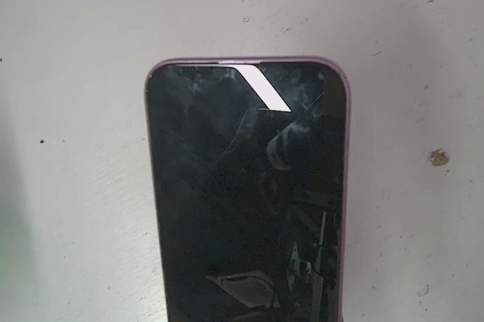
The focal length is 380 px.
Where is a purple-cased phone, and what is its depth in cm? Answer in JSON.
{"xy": [245, 239], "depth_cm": 14.2}
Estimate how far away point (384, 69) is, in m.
0.263
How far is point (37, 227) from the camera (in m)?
0.292
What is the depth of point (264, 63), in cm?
12.4
